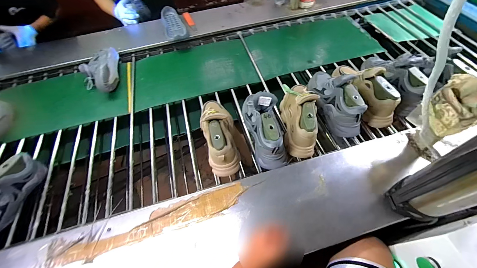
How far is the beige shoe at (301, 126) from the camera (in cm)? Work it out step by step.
Edges: (300, 84), (297, 158)
Real size across the line of sight ≈ 25.3 cm
Apparent size = √((300 - 297)² + (158 - 84)²) = 74 px
Focal length ≈ 210 px
Distance = focal length · real size / apparent size = 210 · 25.3 / 74 = 71.8 cm
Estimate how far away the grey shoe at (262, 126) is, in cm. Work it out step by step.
Edges: (257, 92), (272, 169)
Real size across the line of sight ≈ 25.5 cm
Apparent size = √((272 - 257)² + (169 - 92)²) = 78 px
Distance = focal length · real size / apparent size = 210 · 25.5 / 78 = 68.7 cm
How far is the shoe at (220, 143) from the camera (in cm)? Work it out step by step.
Edges: (211, 100), (229, 176)
Real size across the line of sight ≈ 25.8 cm
Apparent size = √((229 - 211)² + (176 - 100)²) = 78 px
Distance = focal length · real size / apparent size = 210 · 25.8 / 78 = 69.5 cm
